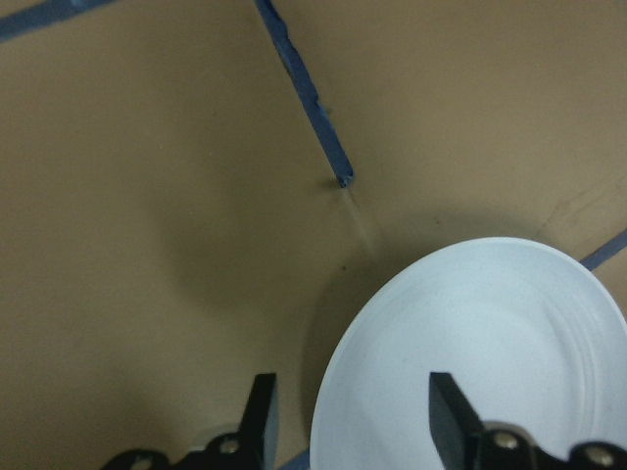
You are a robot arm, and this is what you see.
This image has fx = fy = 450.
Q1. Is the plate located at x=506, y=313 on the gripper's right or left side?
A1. right

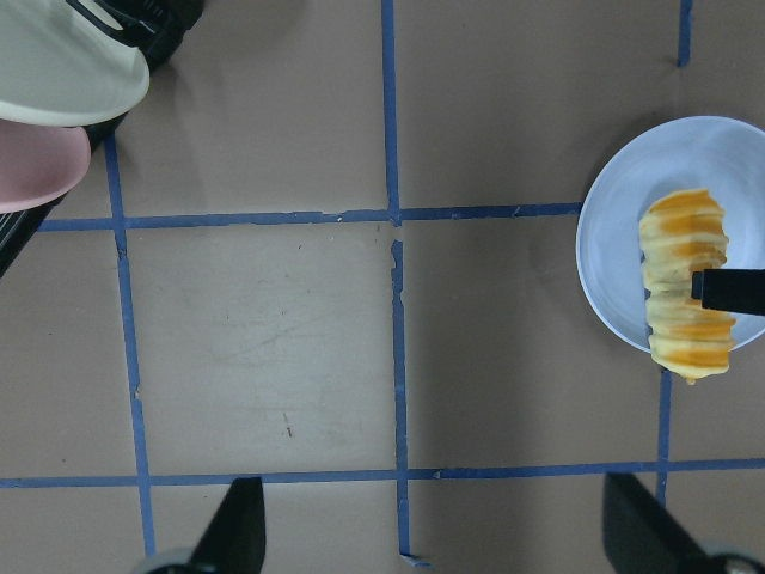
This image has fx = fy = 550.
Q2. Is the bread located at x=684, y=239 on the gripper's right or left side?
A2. right

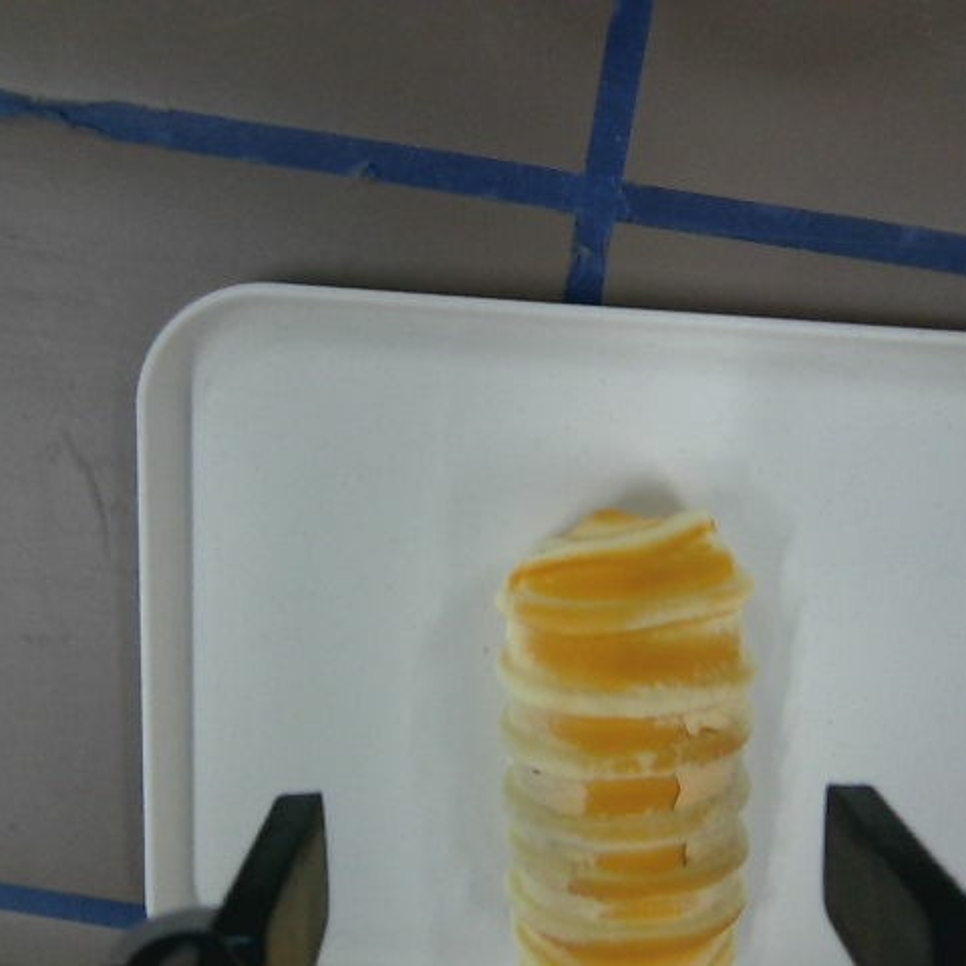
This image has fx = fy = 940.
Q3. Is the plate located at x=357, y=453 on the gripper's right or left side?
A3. left

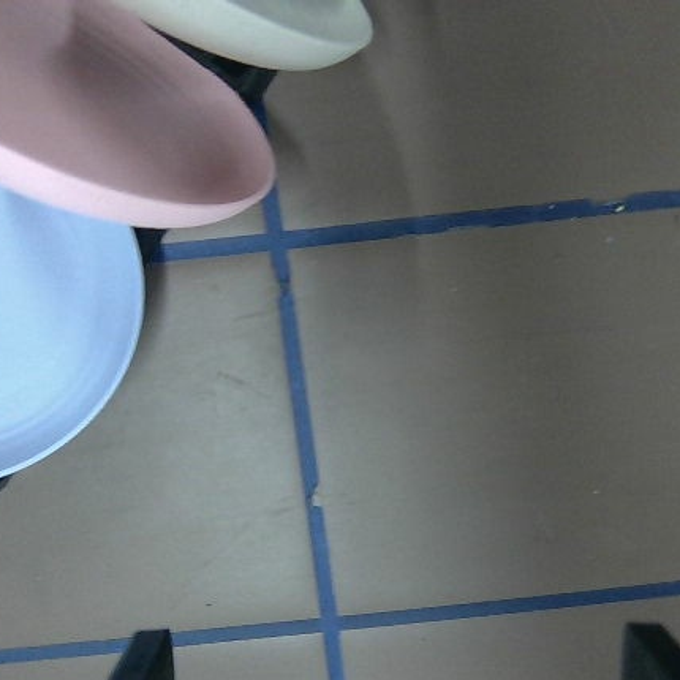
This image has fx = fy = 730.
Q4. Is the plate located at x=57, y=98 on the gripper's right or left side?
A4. left

